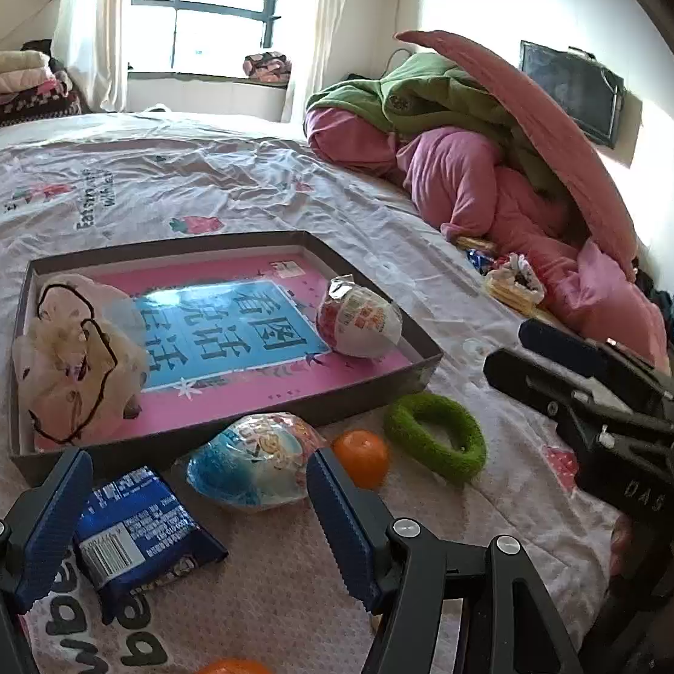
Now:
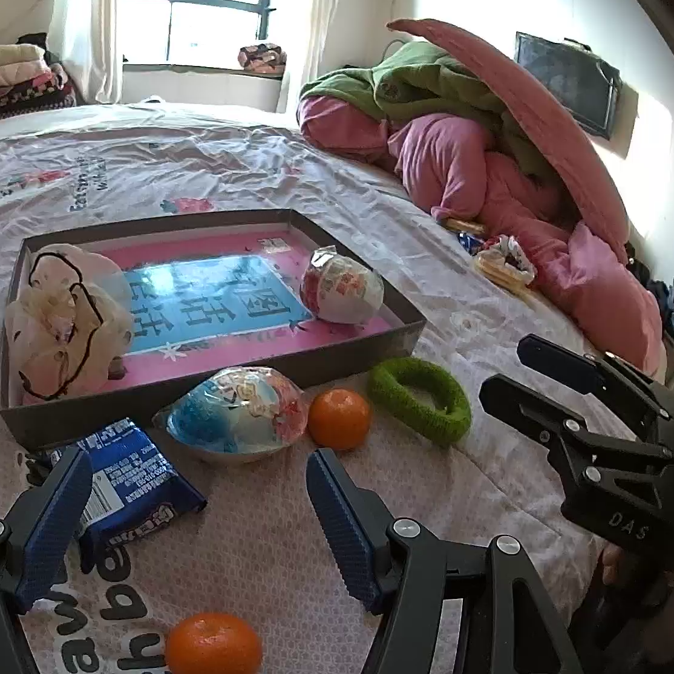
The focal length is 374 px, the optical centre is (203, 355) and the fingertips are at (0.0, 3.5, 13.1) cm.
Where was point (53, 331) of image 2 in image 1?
[63, 366]
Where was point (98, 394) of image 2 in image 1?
[114, 440]
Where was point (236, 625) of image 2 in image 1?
[255, 669]
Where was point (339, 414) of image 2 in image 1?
[359, 457]
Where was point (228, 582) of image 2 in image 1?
[247, 627]
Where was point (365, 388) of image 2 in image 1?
[383, 426]
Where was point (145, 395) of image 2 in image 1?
[163, 442]
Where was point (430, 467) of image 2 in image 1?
[445, 507]
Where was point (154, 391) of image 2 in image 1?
[173, 437]
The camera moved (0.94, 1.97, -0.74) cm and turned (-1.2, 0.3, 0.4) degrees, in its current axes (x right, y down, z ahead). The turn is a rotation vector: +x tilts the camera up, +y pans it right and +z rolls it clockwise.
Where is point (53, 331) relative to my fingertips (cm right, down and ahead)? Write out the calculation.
Same point in image 1: (63, 366)
Lens distortion: too large to triangulate
Depth: about 22.0 cm
Right of the camera: about -9.3 cm
Down from the camera: about -1.5 cm
From the fingertips = (right, down, depth) - fingertips = (-9.3, -1.5, 22.0) - (0.0, 3.5, 13.1) = (-9.3, -5.0, 8.9) cm
Between the fingers? no
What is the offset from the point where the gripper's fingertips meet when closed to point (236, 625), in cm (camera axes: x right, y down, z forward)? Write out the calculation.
Same point in image 1: (255, 669)
Lens distortion: too large to triangulate
Depth: about 12.3 cm
Right of the camera: about 1.3 cm
Down from the camera: about 11.0 cm
From the fingertips = (right, down, depth) - fingertips = (1.3, 11.0, 12.3) - (0.0, 3.5, 13.1) = (1.3, 7.5, -0.8) cm
Between the fingers? no
